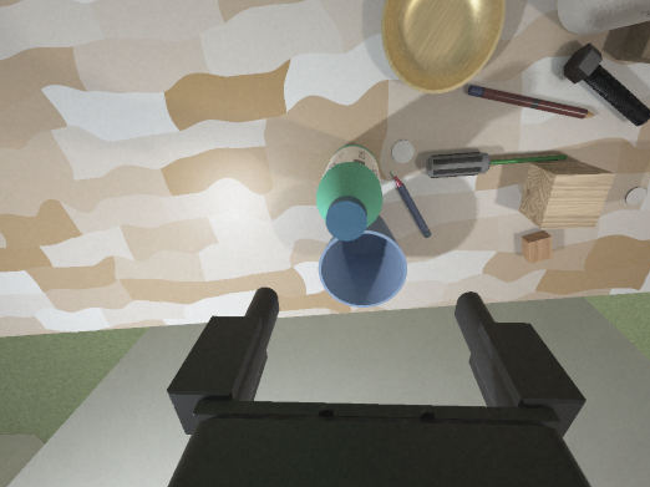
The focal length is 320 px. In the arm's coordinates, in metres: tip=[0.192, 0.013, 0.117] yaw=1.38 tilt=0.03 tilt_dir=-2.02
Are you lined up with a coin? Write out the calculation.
Coin: pixel (402, 151)
Going straight down, the gripper lands at: (366, 227)
Error right in the image ≈ 0.039 m
Error up in the image ≈ 0.045 m
Image right, in the arm's axes = (cos(yaw), sin(yaw)) = (cos(1.38), sin(1.38)) = (0.190, 0.982)
Image up, in the arm's axes = (-sin(yaw), cos(yaw)) = (-0.982, 0.190)
Move = error right × image right + error up × image up = 0.039 × (0.190, 0.982) + 0.045 × (-0.982, 0.190) = (-0.037, 0.047) m
Target = tip + move = (0.192, 0.013) + (-0.037, 0.047) = (0.155, 0.060) m
Length of the move = √((-0.037)² + 0.047²) = 0.060 m
Lined up (within 0.02 m)? 0.060 ≥ 0.02, so no
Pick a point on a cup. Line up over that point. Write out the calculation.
Cup: pixel (364, 267)
Going straight down, the gripper lands at: (366, 227)
Error right in the image ≈ 0.003 m
Error up in the image ≈ -0.087 m
Image right, in the arm's axes = (cos(yaw), sin(yaw)) = (cos(1.38), sin(1.38)) = (0.190, 0.982)
Image up, in the arm's axes = (-sin(yaw), cos(yaw)) = (-0.982, 0.190)
Move = error right × image right + error up × image up = 0.003 × (0.190, 0.982) + (-0.087) × (-0.982, 0.190) = (0.086, -0.014) m
Target = tip + move = (0.192, 0.013) + (0.086, -0.014) = (0.278, -0.001) m
Length of the move = √(0.086² + (-0.014)²) = 0.087 m
Lined up to begin with (within 0.02 m)? 0.087 ≥ 0.02, so no
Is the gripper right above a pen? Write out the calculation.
Pen: pixel (412, 207)
Going straight down, the gripper lands at: (366, 227)
Error right in the image ≈ 0.057 m
Error up in the image ≈ -0.014 m (measured in the arm's xy plane; from this camera angle, the point appears above the landing spot)
Image right, in the arm's axes = (cos(yaw), sin(yaw)) = (cos(1.38), sin(1.38)) = (0.190, 0.982)
Image up, in the arm's axes = (-sin(yaw), cos(yaw)) = (-0.982, 0.190)
Move = error right × image right + error up × image up = 0.057 × (0.190, 0.982) + (-0.014) × (-0.982, 0.190) = (0.025, 0.053) m
Target = tip + move = (0.192, 0.013) + (0.025, 0.053) = (0.217, 0.066) m
Length of the move = √(0.025² + 0.053²) = 0.059 m
Lined up (within 0.02 m)? 0.059 ≥ 0.02, so no
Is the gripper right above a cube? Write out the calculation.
Cube: pixel (564, 194)
Going straight down, the gripper lands at: (366, 227)
Error right in the image ≈ 0.197 m
Error up in the image ≈ 0.018 m
Image right, in the arm's axes = (cos(yaw), sin(yaw)) = (cos(1.38), sin(1.38)) = (0.190, 0.982)
Image up, in the arm's axes = (-sin(yaw), cos(yaw)) = (-0.982, 0.190)
Move = error right × image right + error up × image up = 0.197 × (0.190, 0.982) + 0.018 × (-0.982, 0.190) = (0.020, 0.197) m
Target = tip + move = (0.192, 0.013) + (0.020, 0.197) = (0.212, 0.210) m
Length of the move = √(0.020² + 0.197²) = 0.198 m
Lined up (within 0.02 m)? 0.198 ≥ 0.02, so no
